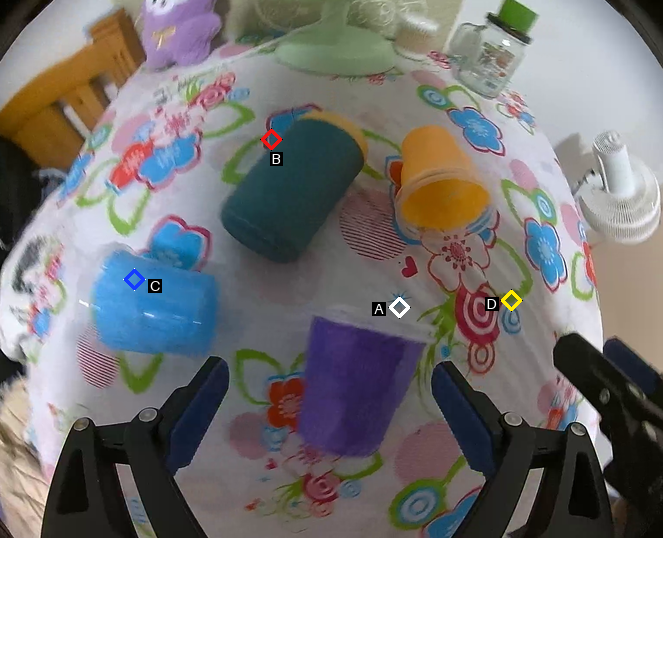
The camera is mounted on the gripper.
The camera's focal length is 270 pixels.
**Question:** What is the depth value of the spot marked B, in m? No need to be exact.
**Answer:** 0.23

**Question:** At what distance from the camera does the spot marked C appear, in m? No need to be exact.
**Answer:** 0.12

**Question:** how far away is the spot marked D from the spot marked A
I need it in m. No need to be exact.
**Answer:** 0.11

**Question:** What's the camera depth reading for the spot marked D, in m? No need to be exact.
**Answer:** 0.20

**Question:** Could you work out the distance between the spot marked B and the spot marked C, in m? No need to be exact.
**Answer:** 0.18

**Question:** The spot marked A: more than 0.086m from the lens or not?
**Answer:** yes

